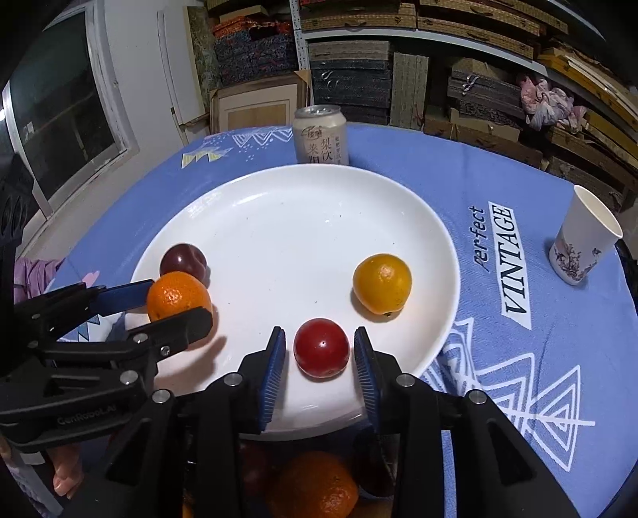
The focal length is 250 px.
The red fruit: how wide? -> The red fruit is approximately 1.1 inches in width.
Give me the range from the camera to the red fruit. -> Seen from the camera, the red fruit lies at a depth of 4.5 inches.
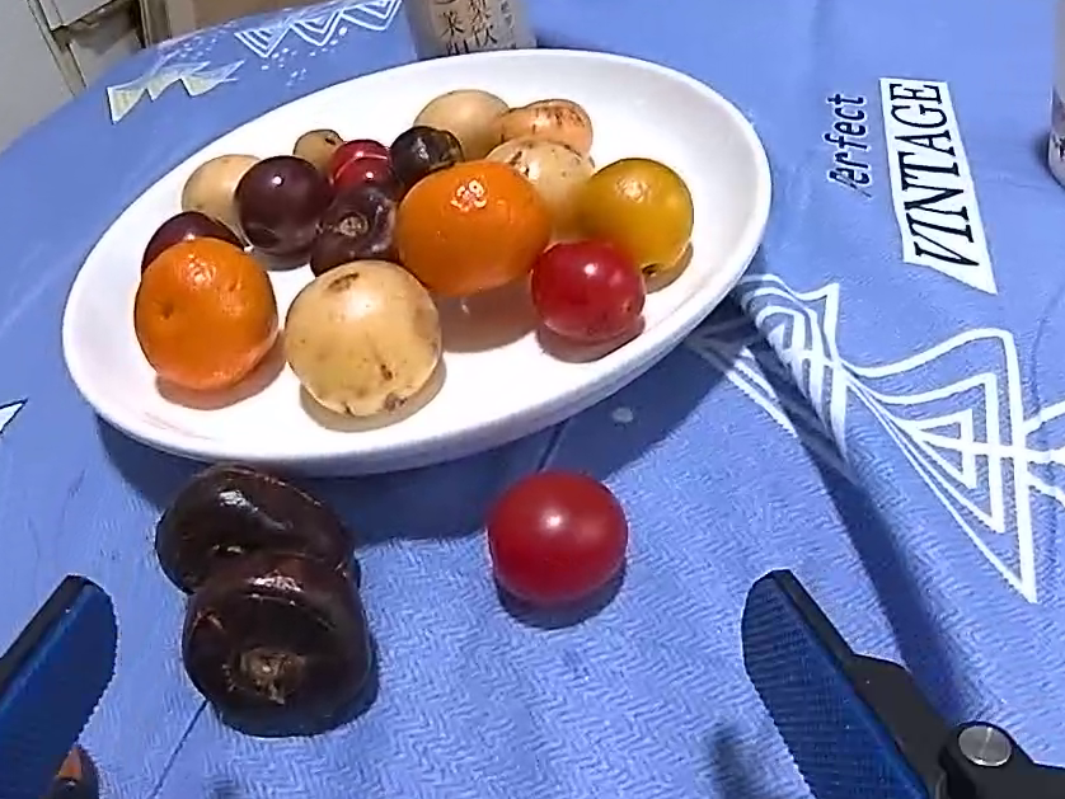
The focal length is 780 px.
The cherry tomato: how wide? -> The cherry tomato is approximately 1.2 inches in width.
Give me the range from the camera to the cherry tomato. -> Seen from the camera, the cherry tomato lies at a depth of 6.5 inches.
